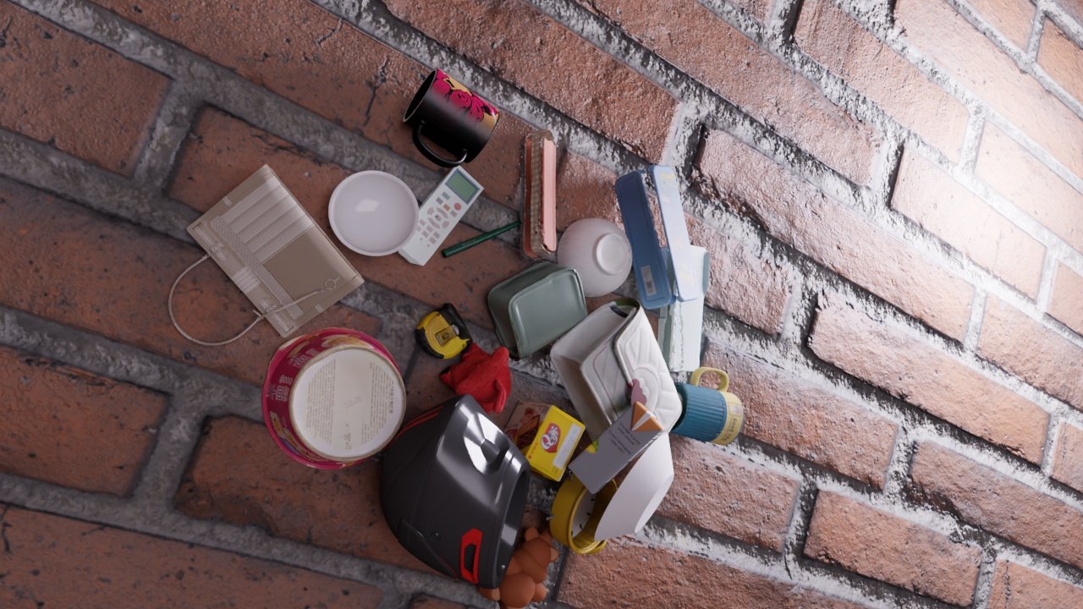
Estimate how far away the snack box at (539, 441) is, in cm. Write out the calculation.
Edges: (507, 422), (573, 453)
True span ~ 9.8 cm
Span in the image = sqrt((573 - 507)**2 + (453 - 422)**2) = 73 px
Focal length ~ 780 px
Depth = focal length * true span / span in the image = 780 * 9.8 / 73 = 104.7 cm
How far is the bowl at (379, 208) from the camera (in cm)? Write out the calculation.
Edges: (328, 213), (418, 213)
True span ~ 11.4 cm
Span in the image = 418 - 328 = 90 px
Depth = focal length * true span / span in the image = 780 * 11.4 / 90 = 98.8 cm
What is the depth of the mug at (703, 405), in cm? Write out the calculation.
Edges: (708, 367), (708, 442)
True span ~ 11.7 cm
Span in the image = 442 - 367 = 75 px
Depth = focal length * true span / span in the image = 780 * 11.7 / 75 = 121.7 cm
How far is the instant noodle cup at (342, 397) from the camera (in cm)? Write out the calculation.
Edges: (261, 397), (405, 397)
True span ~ 17.6 cm
Span in the image = 405 - 261 = 144 px
Depth = focal length * true span / span in the image = 780 * 17.6 / 144 = 95.3 cm
